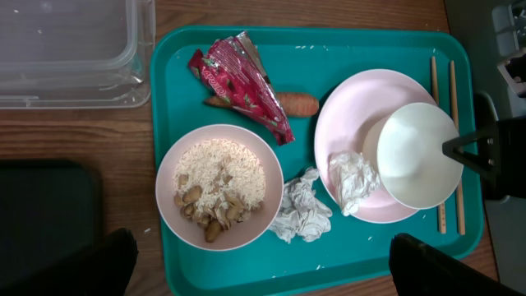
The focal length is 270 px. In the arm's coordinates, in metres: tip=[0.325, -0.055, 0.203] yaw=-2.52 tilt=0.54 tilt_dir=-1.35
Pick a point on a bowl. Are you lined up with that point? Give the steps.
Bowl: pixel (245, 231)
Where the gripper would land: (222, 189)
Error right in the image: about 0.024 m
Error up in the image: about -0.043 m
Image right, in the arm's axes = (cos(yaw), sin(yaw)) = (cos(-2.52), sin(-2.52)) = (-0.813, -0.582)
Image up, in the arm's axes = (-sin(yaw), cos(yaw)) = (0.582, -0.813)
Move = error right * image right + error up * image up = 0.024 * (-0.813, -0.582) + (-0.043) * (0.582, -0.813) = (-0.045, 0.021) m
Goal = tip + move = (0.325, -0.055) + (-0.045, 0.021) = (0.280, -0.034) m
Distance to move = sqrt((-0.045)^2 + 0.021^2) = 0.050 m
Lined up (within 0.02 m)? 0.050 >= 0.02, so no
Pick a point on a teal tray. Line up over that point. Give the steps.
Teal tray: pixel (273, 267)
Where the gripper would land: (222, 189)
Error right in the image: about 0.061 m
Error up in the image: about -0.094 m
Image right, in the arm's axes = (cos(yaw), sin(yaw)) = (cos(-2.52), sin(-2.52)) = (-0.813, -0.582)
Image up, in the arm's axes = (-sin(yaw), cos(yaw)) = (0.582, -0.813)
Move = error right * image right + error up * image up = 0.061 * (-0.813, -0.582) + (-0.094) * (0.582, -0.813) = (-0.104, 0.041) m
Goal = tip + move = (0.325, -0.055) + (-0.104, 0.041) = (0.221, -0.014) m
Distance to move = sqrt((-0.104)^2 + 0.041^2) = 0.112 m
Lined up to begin with (within 0.02 m)? 0.112 >= 0.02, so no
